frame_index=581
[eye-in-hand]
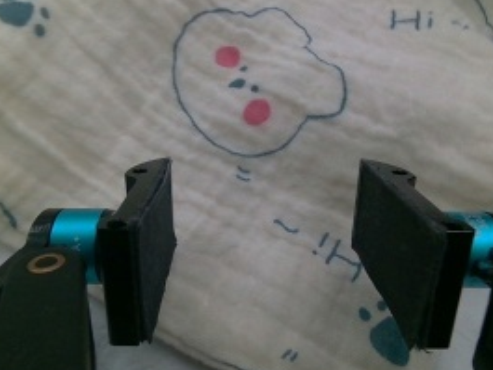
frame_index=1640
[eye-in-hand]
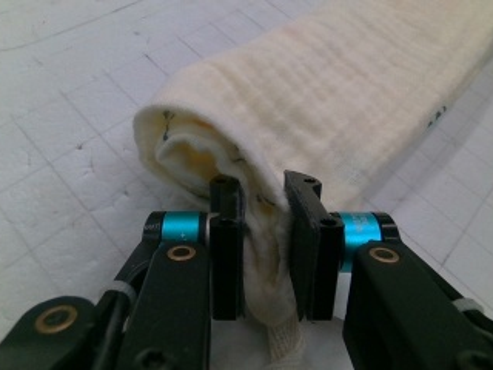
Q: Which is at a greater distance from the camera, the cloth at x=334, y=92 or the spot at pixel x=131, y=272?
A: cloth at x=334, y=92
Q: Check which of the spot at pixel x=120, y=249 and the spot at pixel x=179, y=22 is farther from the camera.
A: spot at pixel x=179, y=22
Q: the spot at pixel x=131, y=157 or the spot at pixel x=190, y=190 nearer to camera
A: spot at pixel x=190, y=190
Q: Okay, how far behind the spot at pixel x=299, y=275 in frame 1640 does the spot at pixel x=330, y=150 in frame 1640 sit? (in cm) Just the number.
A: 3.3
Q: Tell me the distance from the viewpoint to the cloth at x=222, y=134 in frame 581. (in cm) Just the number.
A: 12.8
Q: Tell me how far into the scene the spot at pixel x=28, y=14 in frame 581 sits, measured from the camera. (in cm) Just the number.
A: 13.7
